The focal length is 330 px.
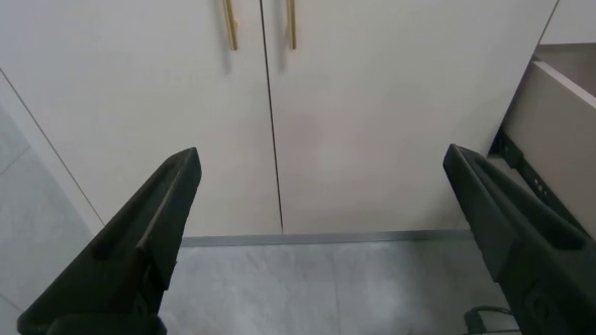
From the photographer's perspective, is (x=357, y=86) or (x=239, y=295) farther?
(x=239, y=295)

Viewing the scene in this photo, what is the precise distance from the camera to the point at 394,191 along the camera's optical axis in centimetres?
70.8

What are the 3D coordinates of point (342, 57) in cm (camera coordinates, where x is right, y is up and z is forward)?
(6.9, 16.8, 49.8)

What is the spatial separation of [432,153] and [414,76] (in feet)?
0.600

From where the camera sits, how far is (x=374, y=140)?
611 millimetres

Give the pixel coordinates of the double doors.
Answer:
(383, 107)

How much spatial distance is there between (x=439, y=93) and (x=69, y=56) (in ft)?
1.902

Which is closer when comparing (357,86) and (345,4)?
(345,4)

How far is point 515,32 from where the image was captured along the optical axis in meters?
0.481

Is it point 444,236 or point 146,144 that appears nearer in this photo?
point 146,144

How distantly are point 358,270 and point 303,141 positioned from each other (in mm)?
423

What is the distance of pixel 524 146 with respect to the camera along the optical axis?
0.554 m

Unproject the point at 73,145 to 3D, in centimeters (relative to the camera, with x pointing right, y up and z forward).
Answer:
(-40.3, 3.9, 58.0)

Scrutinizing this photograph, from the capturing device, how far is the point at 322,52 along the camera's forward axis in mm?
492

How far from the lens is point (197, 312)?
2.535ft

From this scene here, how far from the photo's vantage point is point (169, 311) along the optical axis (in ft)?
2.536

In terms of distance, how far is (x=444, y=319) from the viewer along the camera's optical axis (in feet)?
2.459

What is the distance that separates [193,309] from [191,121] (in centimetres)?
47.9
